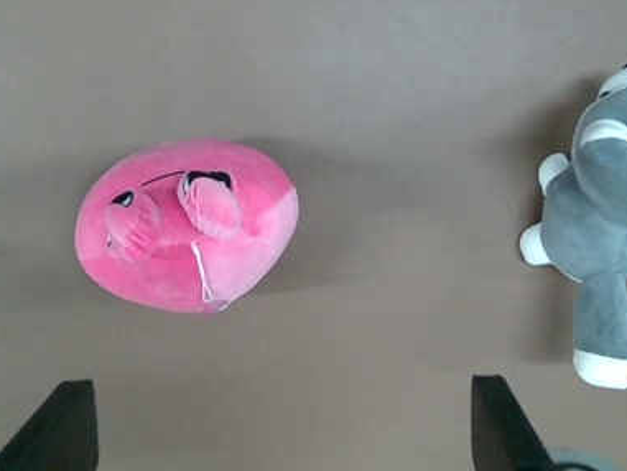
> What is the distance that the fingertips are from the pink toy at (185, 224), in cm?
31.3cm
